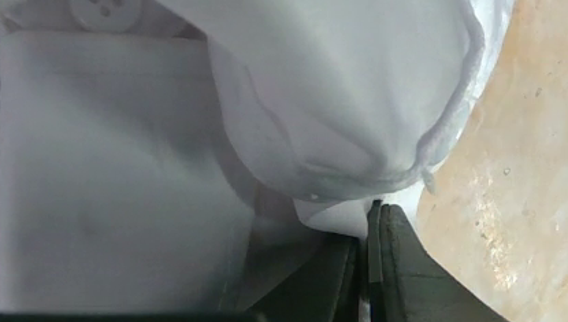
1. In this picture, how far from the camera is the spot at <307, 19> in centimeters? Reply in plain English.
Estimated at 7.2 centimeters.
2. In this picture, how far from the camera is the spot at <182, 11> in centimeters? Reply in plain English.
Estimated at 7.7 centimeters.
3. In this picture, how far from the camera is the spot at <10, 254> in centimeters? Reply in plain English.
Estimated at 10.6 centimeters.
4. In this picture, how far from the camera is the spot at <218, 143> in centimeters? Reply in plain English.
Estimated at 11.4 centimeters.
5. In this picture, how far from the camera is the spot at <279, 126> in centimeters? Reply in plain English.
Estimated at 9.1 centimeters.
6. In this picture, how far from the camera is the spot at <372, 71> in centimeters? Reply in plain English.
Estimated at 7.9 centimeters.
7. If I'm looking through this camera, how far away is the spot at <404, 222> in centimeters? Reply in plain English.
Close to 13.2 centimeters.
